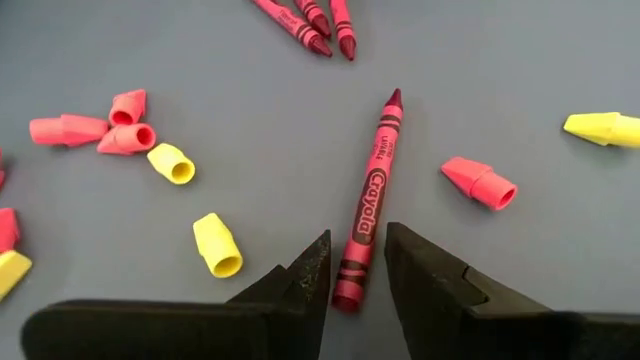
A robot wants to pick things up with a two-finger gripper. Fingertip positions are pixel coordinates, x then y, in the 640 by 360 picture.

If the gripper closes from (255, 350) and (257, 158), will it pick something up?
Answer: No

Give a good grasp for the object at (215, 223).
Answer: [[213, 354], [222, 161]]

